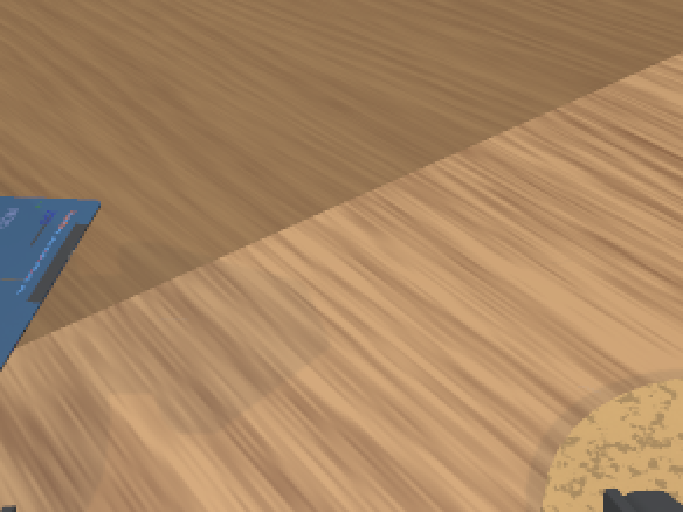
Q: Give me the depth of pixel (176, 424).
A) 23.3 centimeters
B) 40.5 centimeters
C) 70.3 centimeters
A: A) 23.3 centimeters
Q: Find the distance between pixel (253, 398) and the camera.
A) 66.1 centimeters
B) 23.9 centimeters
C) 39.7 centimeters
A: B) 23.9 centimeters
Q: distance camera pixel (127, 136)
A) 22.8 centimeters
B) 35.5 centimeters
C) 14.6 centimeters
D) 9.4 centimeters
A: B) 35.5 centimeters
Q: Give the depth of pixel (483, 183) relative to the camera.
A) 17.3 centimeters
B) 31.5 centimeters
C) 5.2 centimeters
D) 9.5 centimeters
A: B) 31.5 centimeters
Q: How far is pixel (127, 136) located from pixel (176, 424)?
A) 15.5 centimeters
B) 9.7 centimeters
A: A) 15.5 centimeters
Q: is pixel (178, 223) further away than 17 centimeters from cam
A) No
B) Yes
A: B) Yes
